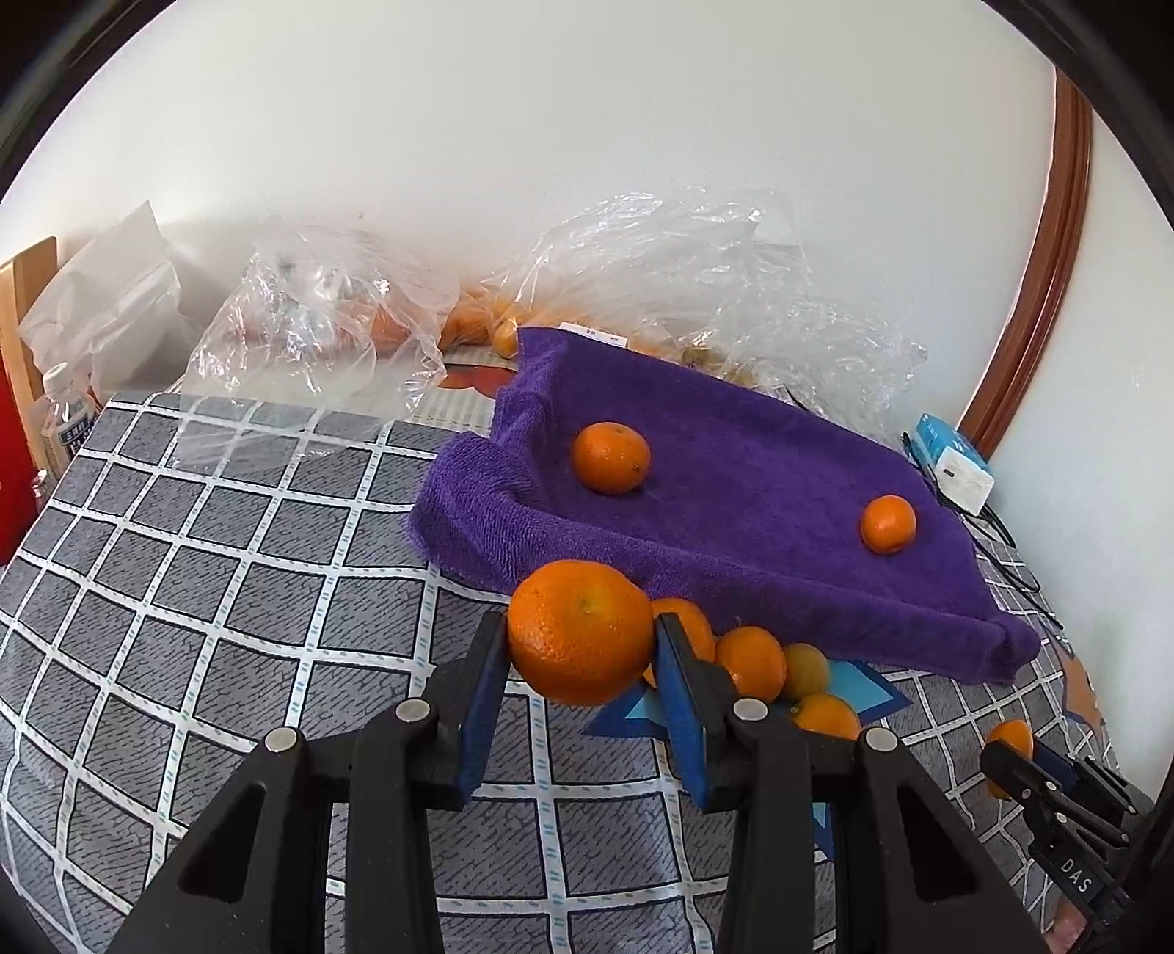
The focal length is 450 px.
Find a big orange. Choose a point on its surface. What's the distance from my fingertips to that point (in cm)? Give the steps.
Where the fingertips would meet: pixel (579, 626), depth ≈ 13.1 cm
Big orange: pixel (577, 617), depth ≈ 10.7 cm
Ahead = object depth − fingertip depth = 10.7 − 13.1 = -2.4 cm
Right of the fingertips ≈ -0.1 cm
Down from the fingertips ≈ -0.9 cm
Distance = √(ahead² + right² + down²) = √((-2.4)² + (-0.1)² + (-0.9)²) = 2.6 cm
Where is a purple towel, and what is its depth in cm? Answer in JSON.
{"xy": [743, 518], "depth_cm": 25.3}
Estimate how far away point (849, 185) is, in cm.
33.1
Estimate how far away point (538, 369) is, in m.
0.268
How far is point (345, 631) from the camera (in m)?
0.143
